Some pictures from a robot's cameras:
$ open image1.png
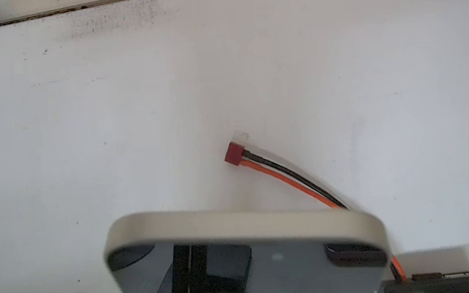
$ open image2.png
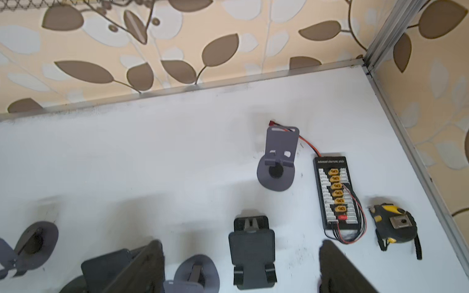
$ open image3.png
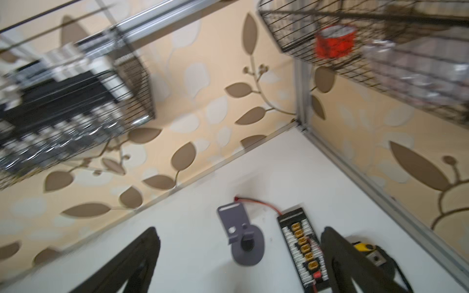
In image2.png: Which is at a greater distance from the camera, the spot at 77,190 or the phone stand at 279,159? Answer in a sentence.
Of the spot at 77,190 and the phone stand at 279,159, the more distant from the viewpoint is the spot at 77,190.
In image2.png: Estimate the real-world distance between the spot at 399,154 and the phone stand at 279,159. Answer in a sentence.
Taking depth into account, the spot at 399,154 and the phone stand at 279,159 are 28.5cm apart.
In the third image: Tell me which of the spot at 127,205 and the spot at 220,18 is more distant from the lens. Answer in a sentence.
Checking the spot at 127,205 against the spot at 220,18, the farther from the camera turns out to be the spot at 127,205.
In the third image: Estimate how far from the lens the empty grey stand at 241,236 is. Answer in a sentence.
The range from the camera to the empty grey stand at 241,236 is 35.3cm.
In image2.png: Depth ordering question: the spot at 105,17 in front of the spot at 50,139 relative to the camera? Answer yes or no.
Yes
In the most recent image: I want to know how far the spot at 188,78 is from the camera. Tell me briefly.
Measured from the camera, the spot at 188,78 is 40.7cm away.
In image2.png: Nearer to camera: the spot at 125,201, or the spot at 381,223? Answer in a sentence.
Of the spot at 381,223 and the spot at 125,201, the one nearer the lens is the spot at 381,223.
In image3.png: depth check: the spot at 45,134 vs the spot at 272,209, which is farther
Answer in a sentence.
Of the spot at 45,134 and the spot at 272,209, the more remote from the camera is the spot at 272,209.
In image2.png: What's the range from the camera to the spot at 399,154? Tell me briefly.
The scene depth at the spot at 399,154 is 45.5cm.
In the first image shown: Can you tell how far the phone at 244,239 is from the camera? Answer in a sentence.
The z-distance from the camera to the phone at 244,239 is 9.1cm.
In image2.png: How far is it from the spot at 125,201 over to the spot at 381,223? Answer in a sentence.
Going straight from the spot at 125,201 to the spot at 381,223 covers 52.1cm.
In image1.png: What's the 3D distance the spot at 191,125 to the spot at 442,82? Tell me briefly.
The spot at 191,125 and the spot at 442,82 are 19.5cm apart.
